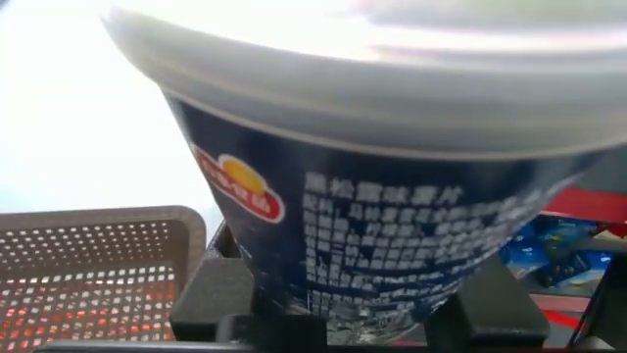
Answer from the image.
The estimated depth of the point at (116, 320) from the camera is 0.346 m.
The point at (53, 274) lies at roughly 0.354 m from the camera.
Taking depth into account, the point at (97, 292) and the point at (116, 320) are 0.039 m apart.
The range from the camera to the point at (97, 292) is 0.356 m.
